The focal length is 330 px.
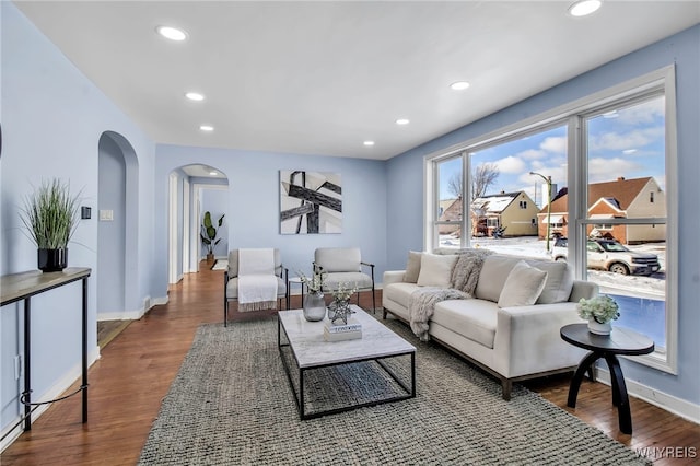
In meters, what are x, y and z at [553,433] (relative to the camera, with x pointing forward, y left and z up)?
(1.87, -1.16, -1.14)

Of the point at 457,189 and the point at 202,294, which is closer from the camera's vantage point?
the point at 457,189

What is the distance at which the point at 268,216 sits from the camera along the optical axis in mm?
5426

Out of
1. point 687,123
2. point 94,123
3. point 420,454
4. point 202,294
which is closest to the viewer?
point 420,454

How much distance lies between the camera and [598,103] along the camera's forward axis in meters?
2.57

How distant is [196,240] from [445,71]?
7.93 metres

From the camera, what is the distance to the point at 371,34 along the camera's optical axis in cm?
211

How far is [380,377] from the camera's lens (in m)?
2.54

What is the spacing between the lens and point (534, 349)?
7.53ft

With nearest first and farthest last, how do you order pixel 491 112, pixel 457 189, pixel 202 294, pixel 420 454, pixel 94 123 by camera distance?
pixel 420 454 → pixel 94 123 → pixel 491 112 → pixel 457 189 → pixel 202 294

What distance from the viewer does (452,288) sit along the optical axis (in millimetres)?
3482

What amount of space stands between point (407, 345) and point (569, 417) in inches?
41.3

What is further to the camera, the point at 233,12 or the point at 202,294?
the point at 202,294

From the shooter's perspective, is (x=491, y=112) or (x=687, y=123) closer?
(x=687, y=123)

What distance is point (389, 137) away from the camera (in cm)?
457

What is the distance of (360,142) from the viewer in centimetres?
485

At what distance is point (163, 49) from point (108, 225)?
2617mm

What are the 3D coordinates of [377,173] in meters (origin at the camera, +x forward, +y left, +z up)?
(6.10, -0.52, 1.11)

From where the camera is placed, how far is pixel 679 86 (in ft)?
6.84

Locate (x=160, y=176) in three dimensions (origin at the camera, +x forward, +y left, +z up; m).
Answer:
(4.86, 2.80, 0.83)

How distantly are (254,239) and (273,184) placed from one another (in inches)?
37.6

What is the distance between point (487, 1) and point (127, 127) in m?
3.75

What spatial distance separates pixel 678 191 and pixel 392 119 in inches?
102
